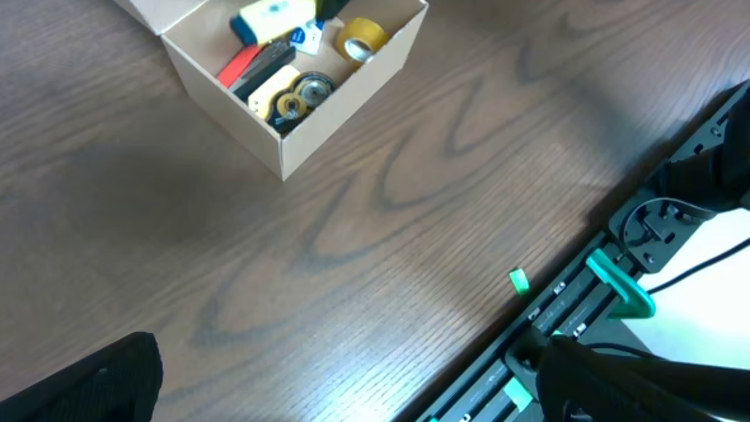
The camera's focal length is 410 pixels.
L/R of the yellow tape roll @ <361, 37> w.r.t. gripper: right
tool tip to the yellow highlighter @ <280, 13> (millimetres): 250
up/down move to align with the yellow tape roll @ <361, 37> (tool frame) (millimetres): 46 up
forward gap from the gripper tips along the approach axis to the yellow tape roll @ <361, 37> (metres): 0.37
